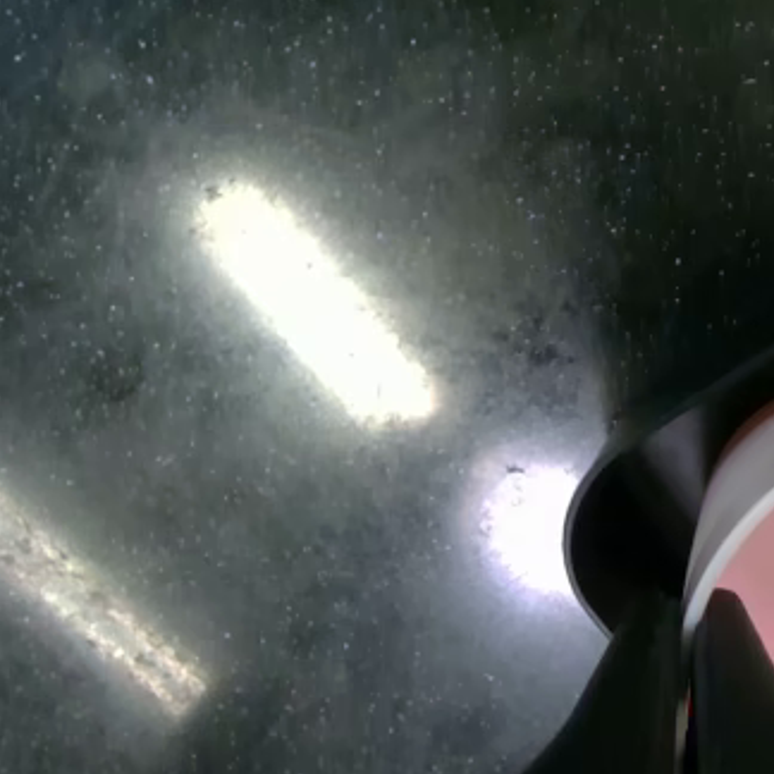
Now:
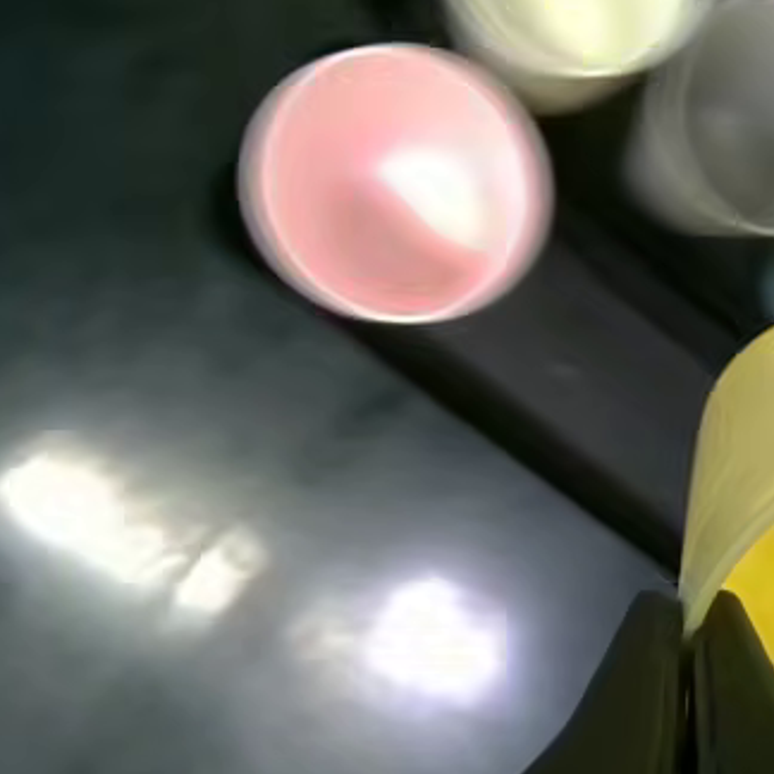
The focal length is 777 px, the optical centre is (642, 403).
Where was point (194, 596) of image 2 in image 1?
out of view
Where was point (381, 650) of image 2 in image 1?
out of view
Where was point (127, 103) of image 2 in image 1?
[532, 190]
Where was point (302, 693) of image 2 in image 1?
out of view
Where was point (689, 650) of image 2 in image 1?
on the gripper
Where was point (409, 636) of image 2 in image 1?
out of view
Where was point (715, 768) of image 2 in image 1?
on the gripper
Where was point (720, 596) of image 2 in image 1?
on the gripper
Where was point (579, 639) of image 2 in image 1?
out of view
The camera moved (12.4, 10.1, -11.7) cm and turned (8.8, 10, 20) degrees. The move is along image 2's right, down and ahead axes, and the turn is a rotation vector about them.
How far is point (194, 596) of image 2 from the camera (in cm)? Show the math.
Match in image 1: out of view, so can't triangulate
Depth by eye ≈ 28.3 cm
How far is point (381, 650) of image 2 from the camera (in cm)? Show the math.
Match in image 1: out of view, so can't triangulate
Depth by eye ≈ 30.4 cm
